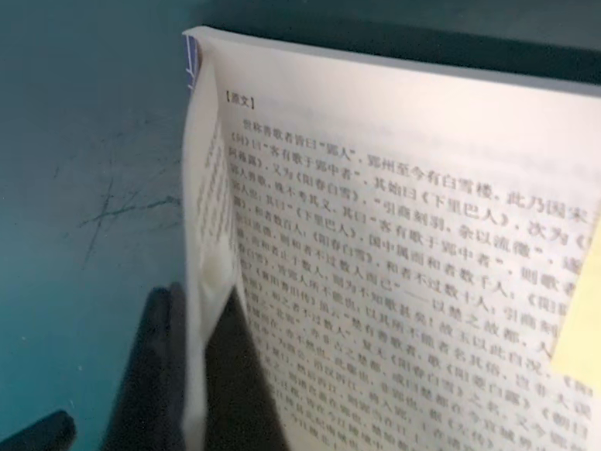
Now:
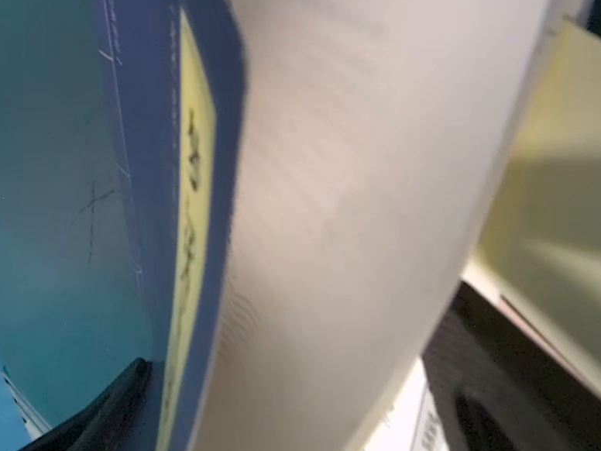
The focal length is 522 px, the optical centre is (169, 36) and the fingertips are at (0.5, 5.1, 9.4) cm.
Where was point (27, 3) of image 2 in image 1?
[67, 10]
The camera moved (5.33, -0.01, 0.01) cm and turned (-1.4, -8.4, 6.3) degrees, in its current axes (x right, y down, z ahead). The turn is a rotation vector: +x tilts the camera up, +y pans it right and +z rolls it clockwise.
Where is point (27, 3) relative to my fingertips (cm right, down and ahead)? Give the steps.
In image 1: (67, 10)
Lens distortion: small
Without the rotation = (67, 10) rotated by (1.4, 8.4, -6.3) degrees = (142, 5)
Parallax in x = 142 − 27 = 115 px
Pixels from centre = 142 − 169 = -27 px
Depth = (focal length × move right − pixels from centre × move ahead) ÷ parallax = (522 × 5.33 − (-27) × 0.01) ÷ 115 = (2782.26 − (-0.27)) ÷ 115 = 2782.53 ÷ 115 = 24.2 cm
Right of the camera = (x − centre x) × depth ÷ focal length = (27 − 169) × 24.2 ÷ 522 = -6.6 cm
Down from the camera = (y − centre y) × depth ÷ focal length = (3 − 36) × 24.2 ÷ 522 = -1.5 cm
From the fingertips = (right, down, depth) − fingertips = (-6.6, -1.5, 24.2) − (0.5, 5.1, 9.4) = (-7.1, -6.6, 14.8) cm
Would closing now pinch that exact spot? no
